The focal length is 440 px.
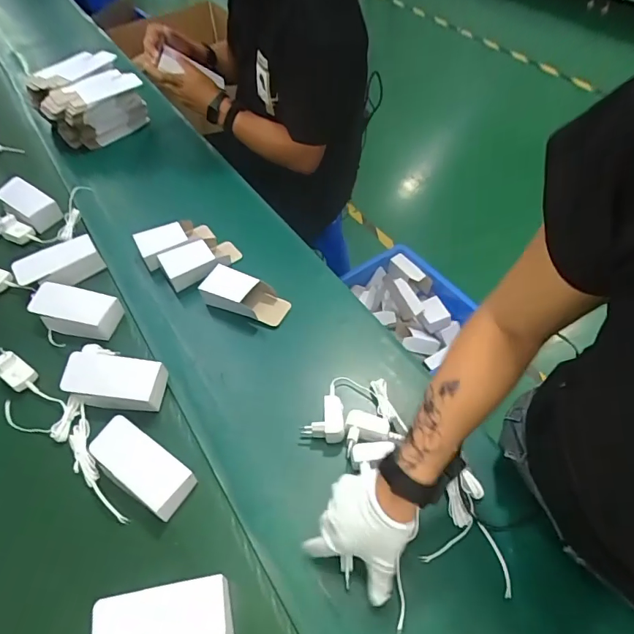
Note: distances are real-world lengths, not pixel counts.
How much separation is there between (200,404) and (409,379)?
0.324m

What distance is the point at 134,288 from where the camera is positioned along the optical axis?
0.821 m

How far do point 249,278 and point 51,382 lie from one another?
360 millimetres

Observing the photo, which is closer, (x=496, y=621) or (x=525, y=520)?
(x=496, y=621)

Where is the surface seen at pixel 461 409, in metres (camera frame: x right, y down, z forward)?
(0.135, 0.087, 0.416)

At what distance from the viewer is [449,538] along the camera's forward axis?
21.26 inches

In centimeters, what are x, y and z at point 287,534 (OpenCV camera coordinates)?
(-3.8, 27.4, 54.6)

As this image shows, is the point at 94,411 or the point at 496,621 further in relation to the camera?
the point at 94,411

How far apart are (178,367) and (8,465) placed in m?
0.300

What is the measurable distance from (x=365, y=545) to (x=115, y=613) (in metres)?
0.289

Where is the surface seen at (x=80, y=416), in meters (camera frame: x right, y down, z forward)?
(-0.360, 0.152, 0.660)

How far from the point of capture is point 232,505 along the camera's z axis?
0.570 m

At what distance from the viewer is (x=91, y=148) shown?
3.730 ft

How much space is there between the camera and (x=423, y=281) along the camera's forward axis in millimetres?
1327

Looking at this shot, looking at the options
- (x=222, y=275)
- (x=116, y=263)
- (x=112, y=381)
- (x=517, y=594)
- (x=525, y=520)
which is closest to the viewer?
(x=517, y=594)

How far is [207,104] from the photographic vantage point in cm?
100.2

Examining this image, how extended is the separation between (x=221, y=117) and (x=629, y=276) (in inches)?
38.04

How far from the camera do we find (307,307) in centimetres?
78.3

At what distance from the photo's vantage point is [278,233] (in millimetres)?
839

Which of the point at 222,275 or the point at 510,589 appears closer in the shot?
the point at 510,589

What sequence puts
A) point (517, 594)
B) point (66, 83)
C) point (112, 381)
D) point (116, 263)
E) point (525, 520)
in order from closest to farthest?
point (517, 594) < point (525, 520) < point (112, 381) < point (116, 263) < point (66, 83)

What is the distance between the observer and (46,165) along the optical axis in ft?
3.787

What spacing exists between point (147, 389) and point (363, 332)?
0.355m
